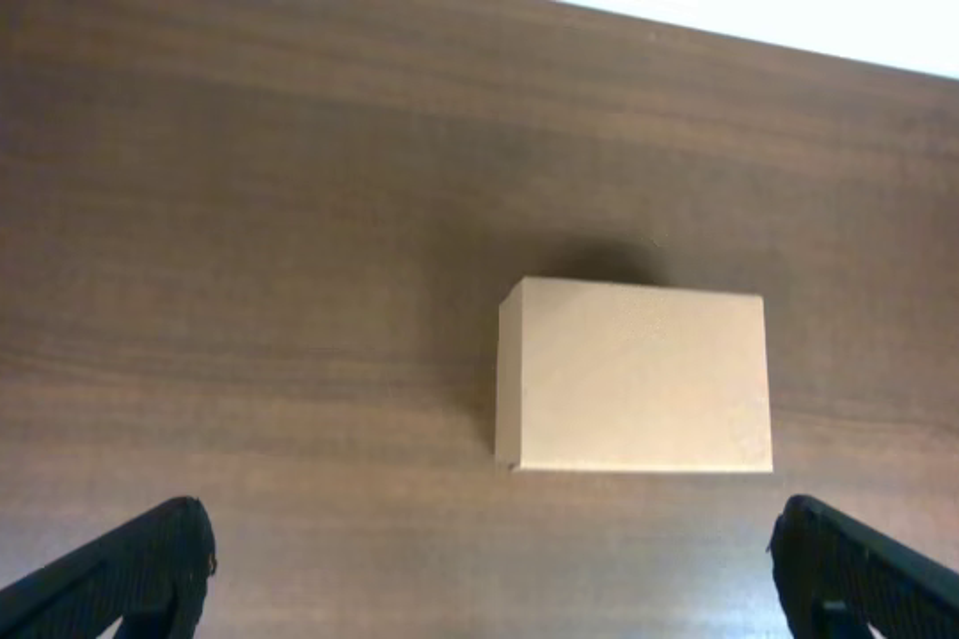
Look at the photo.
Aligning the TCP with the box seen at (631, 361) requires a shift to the right.
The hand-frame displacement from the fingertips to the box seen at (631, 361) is 9.7 cm right, 14.3 cm down and 30.0 cm forward.
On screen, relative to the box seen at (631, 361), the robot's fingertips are lower.
